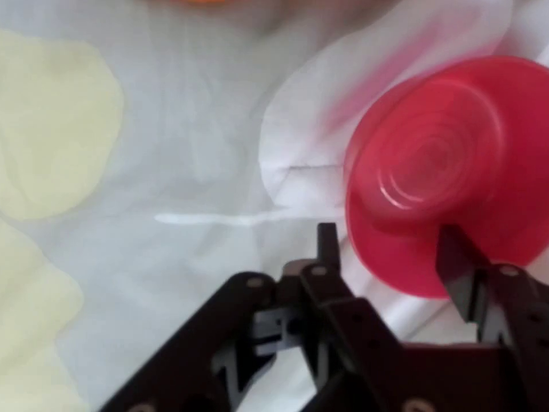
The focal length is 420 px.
[request] Find the distance between the spot at pixel column 339, row 67 and the camera. Measure in inches. Roughly is fine. Format: JSON
[reply] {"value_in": 8}
[request] How far back from the lens is the spot at pixel column 381, row 177? Measure in inches. Roughly is fine. Format: JSON
[reply] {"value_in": 8}
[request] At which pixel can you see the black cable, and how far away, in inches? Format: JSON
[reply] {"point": null, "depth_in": null}
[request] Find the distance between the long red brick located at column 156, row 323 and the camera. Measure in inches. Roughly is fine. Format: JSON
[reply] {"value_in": null}
